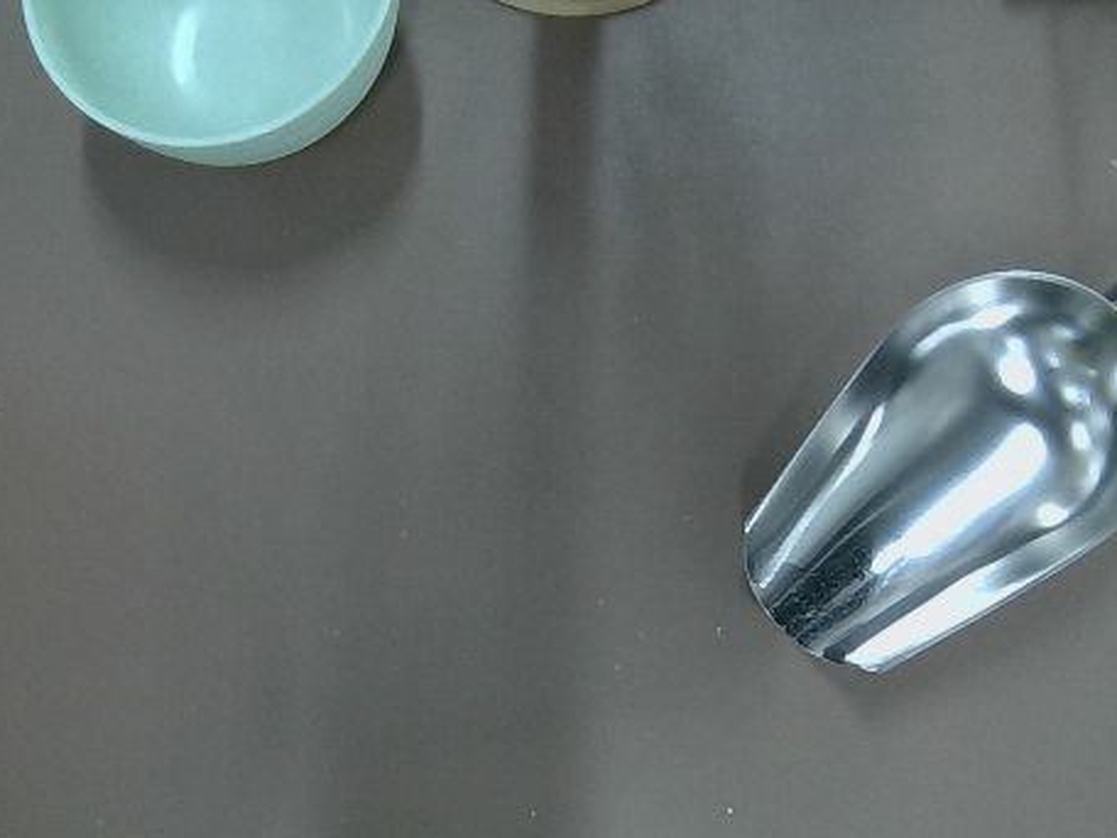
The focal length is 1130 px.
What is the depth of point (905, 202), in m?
0.420
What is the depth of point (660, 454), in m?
0.417
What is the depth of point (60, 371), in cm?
43.9
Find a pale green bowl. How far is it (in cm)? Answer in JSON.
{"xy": [219, 72], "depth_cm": 43.6}
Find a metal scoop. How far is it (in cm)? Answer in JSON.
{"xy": [998, 439], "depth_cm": 38.6}
